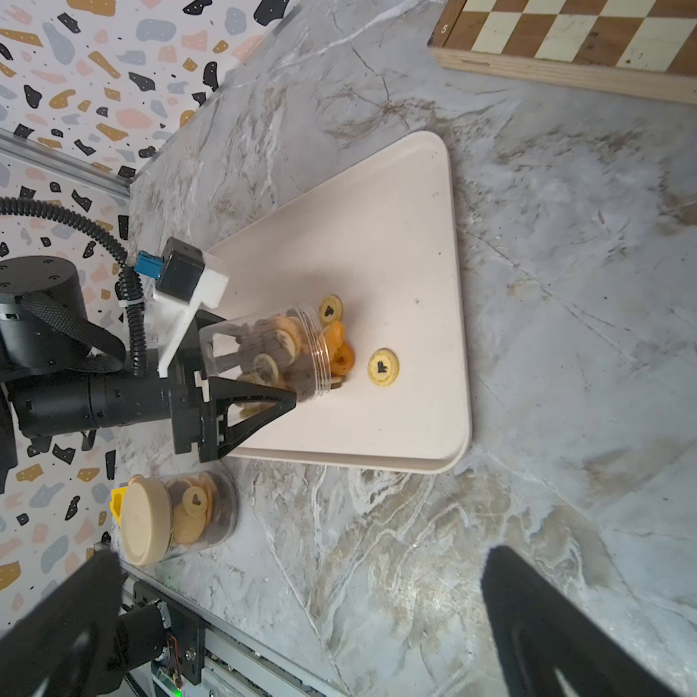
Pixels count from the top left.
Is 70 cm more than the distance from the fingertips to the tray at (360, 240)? yes
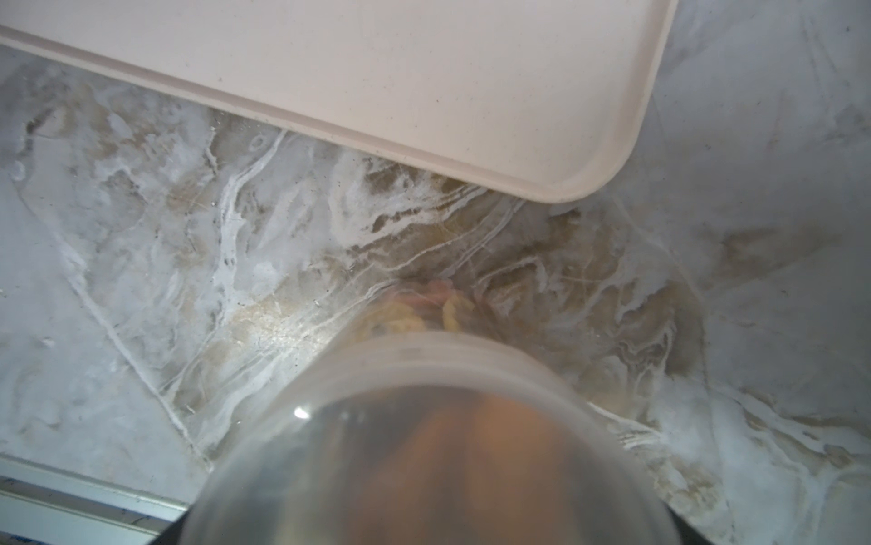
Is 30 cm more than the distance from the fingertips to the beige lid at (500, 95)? yes
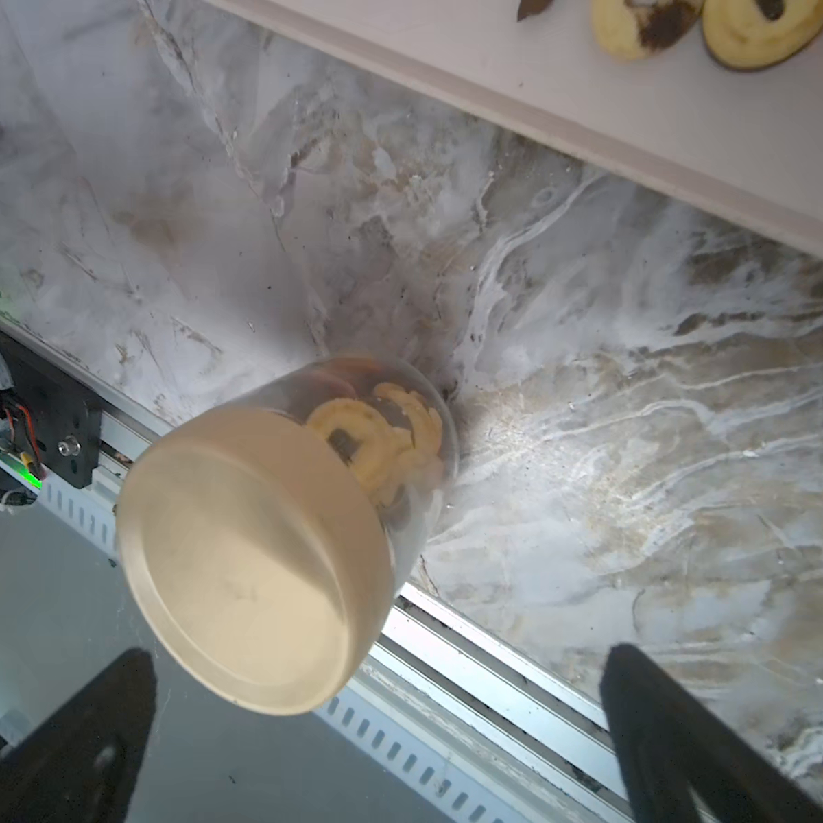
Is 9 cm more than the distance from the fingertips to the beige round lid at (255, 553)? yes
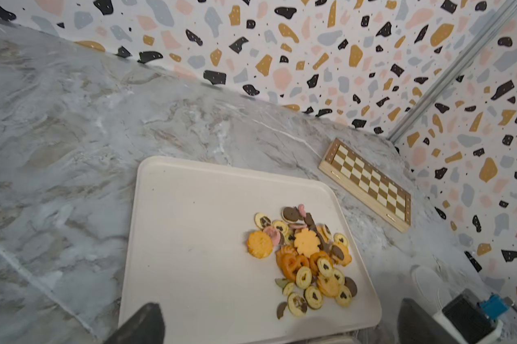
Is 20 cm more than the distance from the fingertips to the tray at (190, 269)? no
